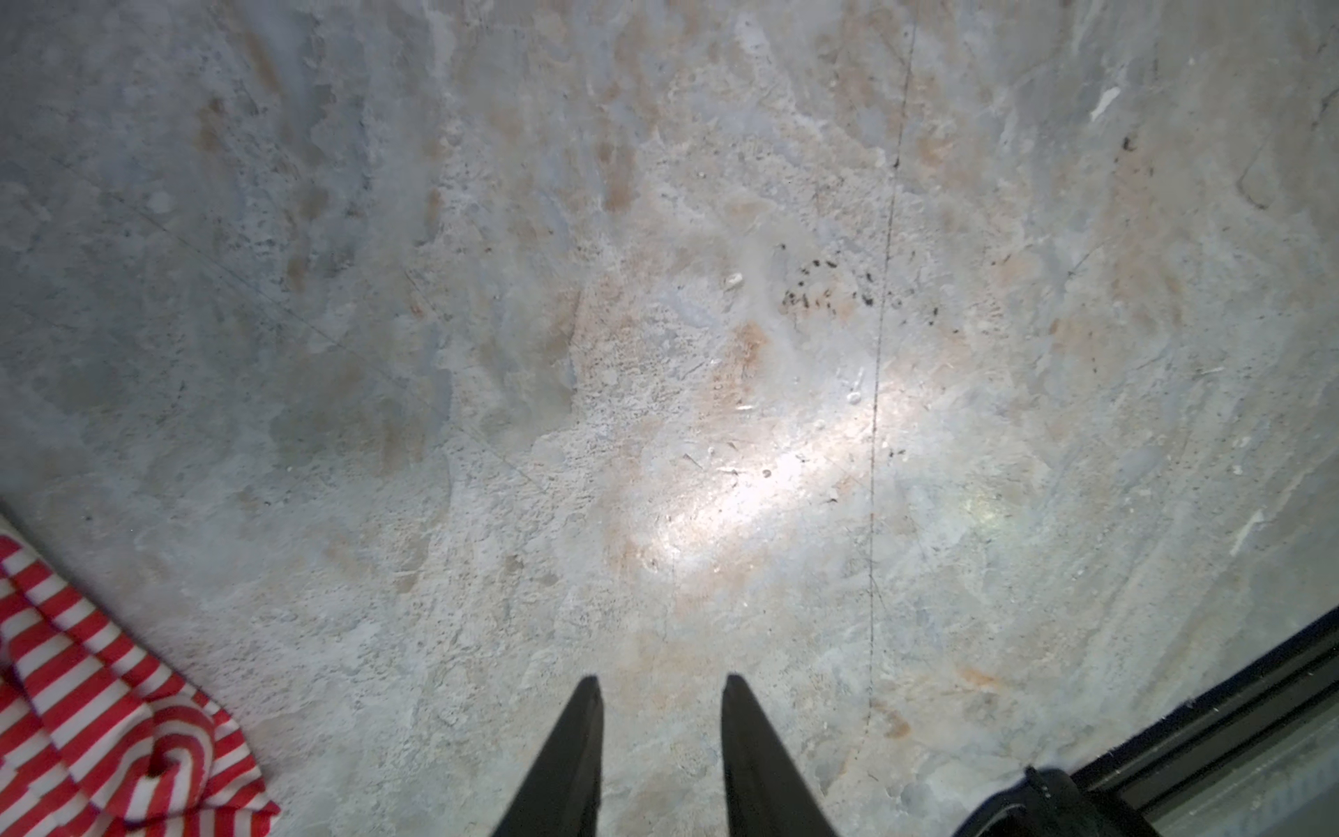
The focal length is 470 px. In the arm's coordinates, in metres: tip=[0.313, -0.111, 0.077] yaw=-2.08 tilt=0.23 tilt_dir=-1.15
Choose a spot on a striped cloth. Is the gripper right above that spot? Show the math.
Striped cloth: at (127, 757)
Where the gripper would land: (626, 523)
Gap right in the picture ~ -0.143 m
Gap up in the picture ~ -0.045 m
Picture right, in the arm's axes = (cos(yaw), sin(yaw)) = (cos(-2.08), sin(-2.08)) = (-0.487, -0.873)
Picture up, in the arm's axes = (-sin(yaw), cos(yaw)) = (0.873, -0.487)
Move = gap right * picture right + gap up * picture up = -0.143 * (-0.487, -0.873) + (-0.045) * (0.873, -0.487) = (0.030, 0.147) m
Goal = tip + move = (0.313, -0.111) + (0.030, 0.147) = (0.343, 0.036) m
Length of the move = sqrt(0.030**2 + 0.147**2) = 0.150 m
Lined up (within 0.02 m)? 0.150 >= 0.02, so no
